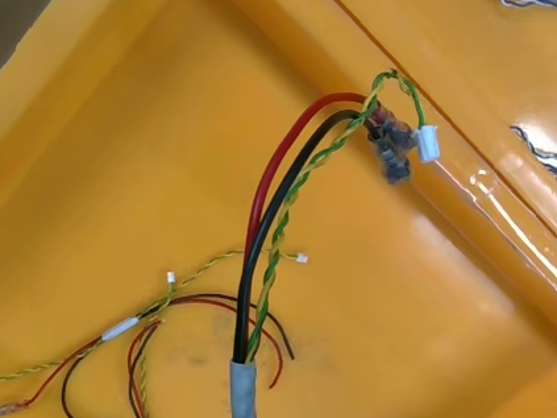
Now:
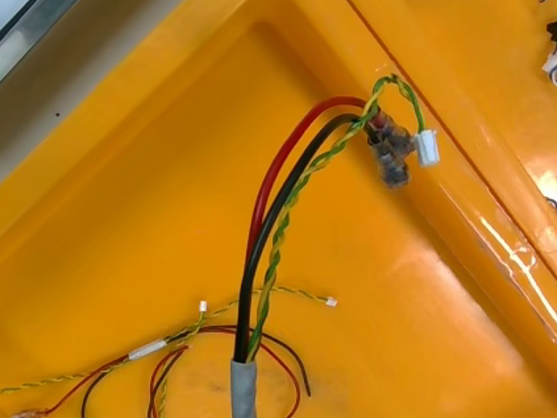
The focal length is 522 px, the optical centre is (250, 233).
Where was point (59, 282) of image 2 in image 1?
[22, 269]
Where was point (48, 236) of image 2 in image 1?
[3, 222]
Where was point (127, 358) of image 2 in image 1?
[100, 339]
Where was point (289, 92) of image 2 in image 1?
[230, 44]
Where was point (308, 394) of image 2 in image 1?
[292, 357]
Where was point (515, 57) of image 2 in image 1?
out of view
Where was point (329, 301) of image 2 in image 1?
[300, 258]
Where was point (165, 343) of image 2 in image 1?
[137, 320]
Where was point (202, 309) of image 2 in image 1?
[170, 280]
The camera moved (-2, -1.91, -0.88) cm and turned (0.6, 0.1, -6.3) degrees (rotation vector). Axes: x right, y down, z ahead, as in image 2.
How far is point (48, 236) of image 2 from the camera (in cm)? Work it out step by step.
In image 1: (3, 222)
Lens distortion: small
With the camera's turn undone = (3, 222) rotated by (-0.6, -0.1, 6.3) degrees = (4, 200)
Shift in x = 4 − 48 = -44 px
Pixels from centre = 4 − 250 = -246 px
Depth = (focal length × move right − pixels from centre × move ahead) / shift = (522 × (-2) − (-246) × (-0.88)) / (-44) = (-1044 − 216.48) / (-44) = -1260.48 / (-44) = 28.6 cm
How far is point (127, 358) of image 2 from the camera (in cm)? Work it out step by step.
In image 1: (100, 339)
Lens distortion: small
With the camera's turn undone = (100, 339) rotated by (-0.6, -0.1, 6.3) degrees = (88, 328)
Shift in x = 88 − 127 = -39 px
Pixels from centre = 88 − 250 = -162 px
Depth = (focal length × move right − pixels from centre × move ahead) / shift = (522 × (-2) − (-162) × (-0.88)) / (-39) = (-1044 − 142.56) / (-39) = -1186.56 / (-39) = 30.4 cm
